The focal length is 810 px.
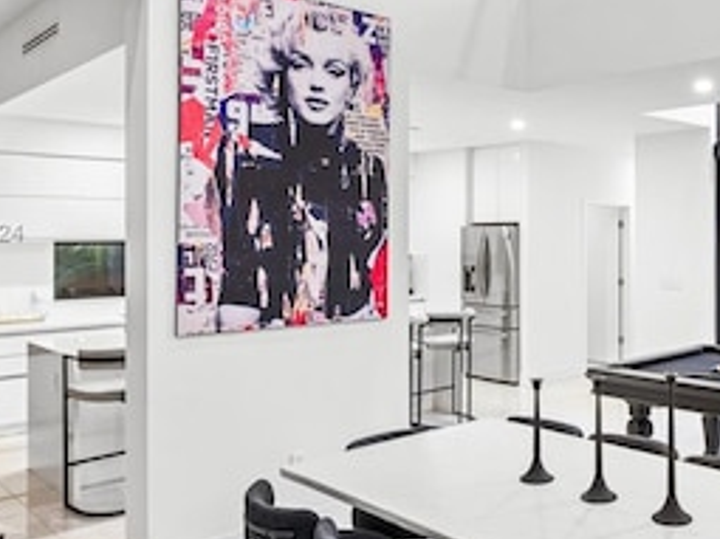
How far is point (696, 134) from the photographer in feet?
24.1

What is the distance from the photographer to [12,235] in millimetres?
7799

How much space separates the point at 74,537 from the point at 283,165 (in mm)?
2321

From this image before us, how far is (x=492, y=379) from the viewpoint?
888 cm

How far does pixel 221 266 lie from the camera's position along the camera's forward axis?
13.9 ft

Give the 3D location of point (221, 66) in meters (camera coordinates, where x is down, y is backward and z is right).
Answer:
(-1.01, -4.23, -0.63)

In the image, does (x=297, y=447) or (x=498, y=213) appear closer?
(x=297, y=447)

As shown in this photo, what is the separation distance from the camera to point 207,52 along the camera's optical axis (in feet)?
13.7

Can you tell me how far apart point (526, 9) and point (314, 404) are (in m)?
3.08

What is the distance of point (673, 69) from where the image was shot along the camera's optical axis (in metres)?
4.72

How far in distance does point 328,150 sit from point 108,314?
14.4 feet

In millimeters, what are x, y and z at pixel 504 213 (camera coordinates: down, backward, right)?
(-612, -8611, 1588)

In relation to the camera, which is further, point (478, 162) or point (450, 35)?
point (478, 162)

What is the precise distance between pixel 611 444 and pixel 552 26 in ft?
10.4

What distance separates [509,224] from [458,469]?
5.77 meters

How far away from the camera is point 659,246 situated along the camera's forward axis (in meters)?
7.73

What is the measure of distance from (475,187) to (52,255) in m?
4.11

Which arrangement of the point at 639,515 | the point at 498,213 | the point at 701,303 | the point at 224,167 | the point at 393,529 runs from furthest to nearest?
the point at 498,213 > the point at 701,303 > the point at 224,167 > the point at 393,529 > the point at 639,515

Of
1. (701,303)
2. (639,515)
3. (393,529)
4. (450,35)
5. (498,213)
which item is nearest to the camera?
(639,515)

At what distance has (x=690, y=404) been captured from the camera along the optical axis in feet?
13.9

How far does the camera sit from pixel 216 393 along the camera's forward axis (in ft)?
14.1

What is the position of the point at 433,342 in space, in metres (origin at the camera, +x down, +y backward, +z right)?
(0.64, -7.16, 0.69)
